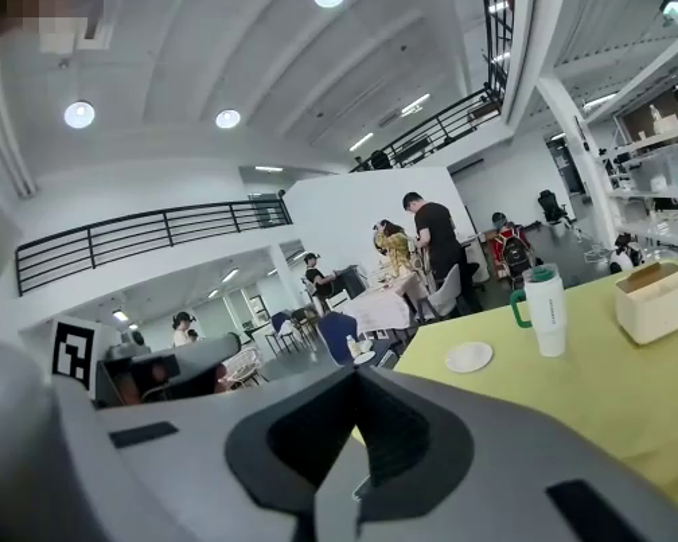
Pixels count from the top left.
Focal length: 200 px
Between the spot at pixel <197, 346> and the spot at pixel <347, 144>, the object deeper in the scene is the spot at pixel <347, 144>.
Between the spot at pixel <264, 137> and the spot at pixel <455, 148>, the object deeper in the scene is the spot at pixel <264, 137>.
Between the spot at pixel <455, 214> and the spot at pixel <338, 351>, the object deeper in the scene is the spot at pixel <455, 214>.
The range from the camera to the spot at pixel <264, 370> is 3.56 m.
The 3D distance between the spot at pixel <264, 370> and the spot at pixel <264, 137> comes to 6.50 m.
